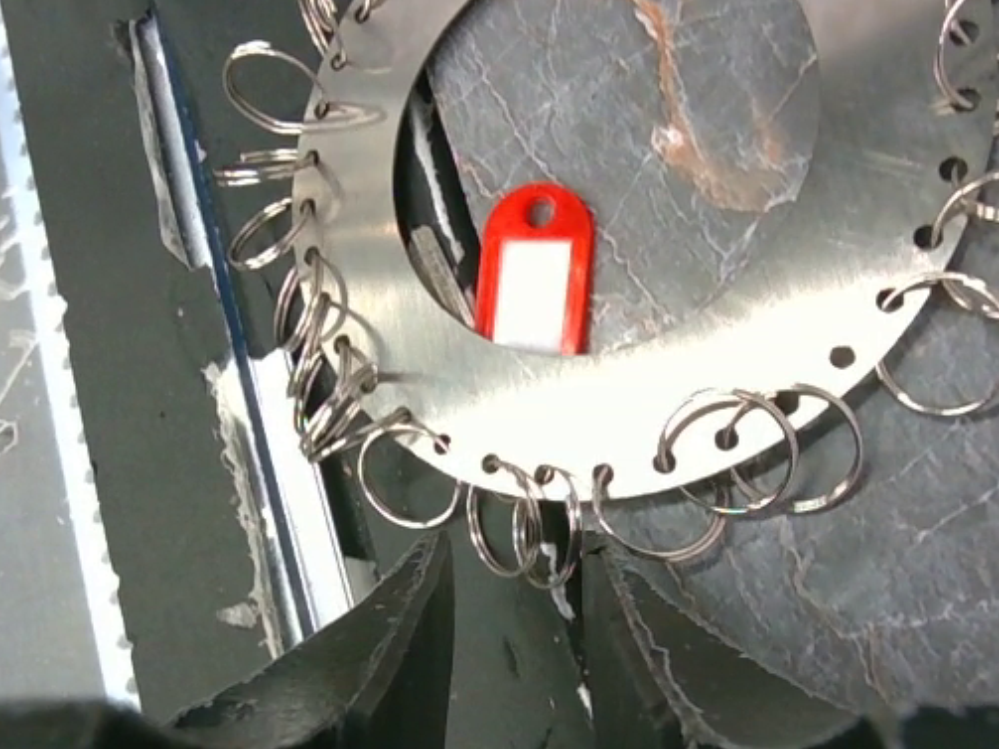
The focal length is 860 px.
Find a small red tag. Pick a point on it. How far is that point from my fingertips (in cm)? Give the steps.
Where the fingertips would meet: at (516, 550), depth ~ 15.0 cm
Small red tag: at (539, 231), depth ~ 16.7 cm
Forward = object depth - fingertip depth = 16.7 - 15.0 = 1.7 cm
Right of the fingertips ~ 0.4 cm
Down from the fingertips ~ -6.0 cm
Straight-line distance = sqrt(forward**2 + right**2 + down**2) = sqrt(1.7**2 + 0.4**2 + (-6.0)**2) = 6.2 cm
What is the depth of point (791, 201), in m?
0.150
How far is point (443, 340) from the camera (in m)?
0.173
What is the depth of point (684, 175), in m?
0.159
